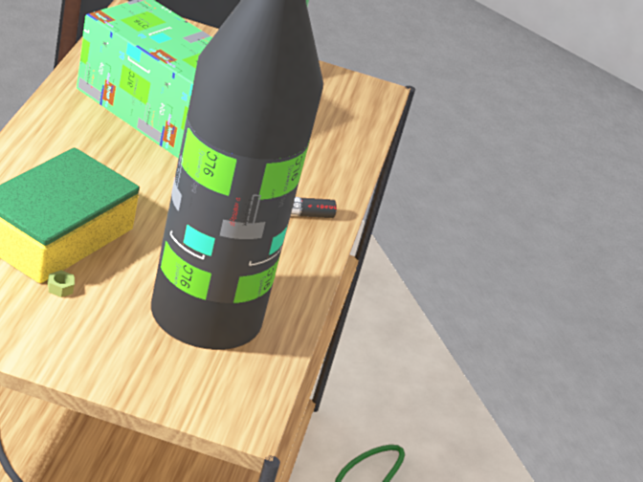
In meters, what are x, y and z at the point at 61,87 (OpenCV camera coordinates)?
(-0.208, -0.123, 1.102)

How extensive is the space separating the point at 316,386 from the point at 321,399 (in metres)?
0.016

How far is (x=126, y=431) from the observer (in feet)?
3.553

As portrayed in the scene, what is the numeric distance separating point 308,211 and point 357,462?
1.486 ft

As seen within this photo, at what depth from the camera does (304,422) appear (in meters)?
1.421

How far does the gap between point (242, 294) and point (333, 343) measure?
0.540 m

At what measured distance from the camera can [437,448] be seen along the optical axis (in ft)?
4.762

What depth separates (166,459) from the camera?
106.9 centimetres

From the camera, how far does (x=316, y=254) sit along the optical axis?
3.270 ft

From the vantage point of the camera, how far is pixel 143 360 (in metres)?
0.866

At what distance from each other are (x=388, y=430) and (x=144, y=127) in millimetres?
526

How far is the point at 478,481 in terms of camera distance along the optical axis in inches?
56.10

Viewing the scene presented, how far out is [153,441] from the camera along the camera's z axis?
1.081 metres

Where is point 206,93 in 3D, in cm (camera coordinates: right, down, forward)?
(-6.6, -8.5, 79.3)

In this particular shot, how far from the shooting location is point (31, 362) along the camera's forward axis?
0.842 metres

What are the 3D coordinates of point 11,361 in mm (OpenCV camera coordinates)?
(-189, 74, 839)

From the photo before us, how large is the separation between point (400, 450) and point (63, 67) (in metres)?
0.553
